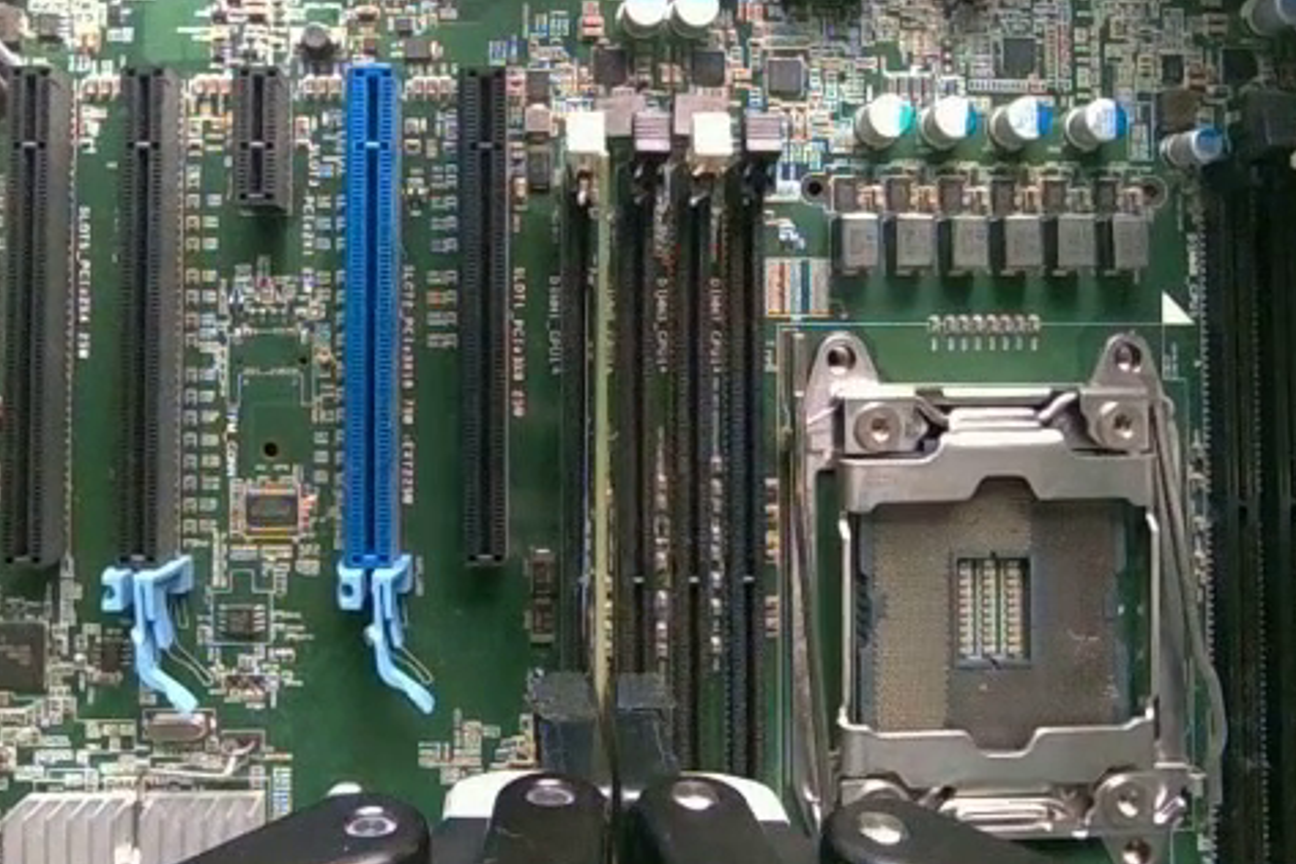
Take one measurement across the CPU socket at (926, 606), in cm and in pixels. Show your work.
Real size ≈ 7.4 cm
Edges: (791, 606), (1174, 606)
Size in pixels = 1174 - 791 = 383 px
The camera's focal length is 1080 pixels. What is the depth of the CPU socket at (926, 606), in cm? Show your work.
Distance = focal length × real size / size in pixels = 1080 × 7.4 / 383 = 20.9 cm
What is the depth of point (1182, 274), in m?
0.209
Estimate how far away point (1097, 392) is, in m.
0.203
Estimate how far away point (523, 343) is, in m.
0.205
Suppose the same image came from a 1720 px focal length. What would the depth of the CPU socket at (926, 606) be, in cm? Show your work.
Distance = focal length × real size / size in pixels = 1720 × 7.4 / 383 = 33.2 cm
